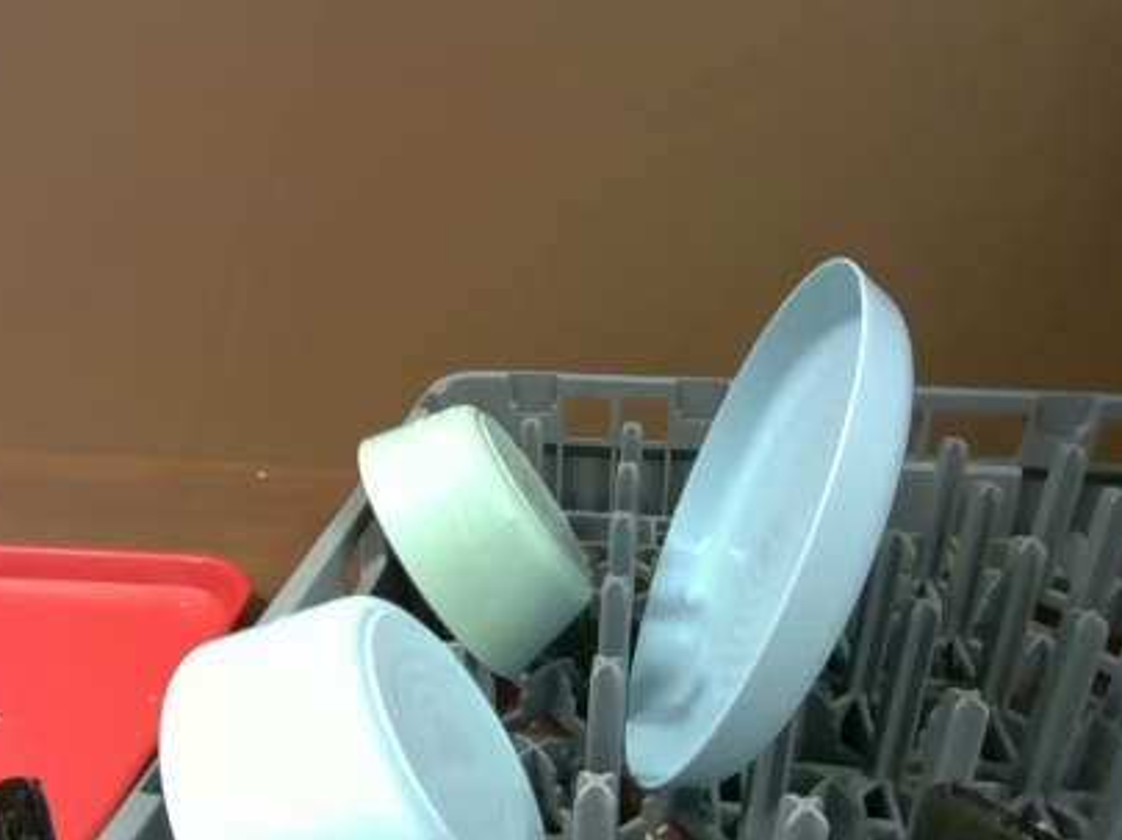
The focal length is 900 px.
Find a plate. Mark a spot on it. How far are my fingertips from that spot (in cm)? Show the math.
Where the fingertips would meet: at (479, 826), depth ≈ 9.5 cm
Plate: at (777, 528), depth ≈ 34.6 cm
Ahead = object depth − fingertip depth = 34.6 − 9.5 = 25.1 cm
Right of the fingertips ≈ 11.4 cm
Down from the fingertips ≈ -2.3 cm
Distance = √(ahead² + right² + down²) = √(25.1² + 11.4² + (-2.3)²) = 27.7 cm
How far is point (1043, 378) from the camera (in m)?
0.563
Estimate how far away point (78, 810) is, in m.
0.348
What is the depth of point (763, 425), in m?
0.373
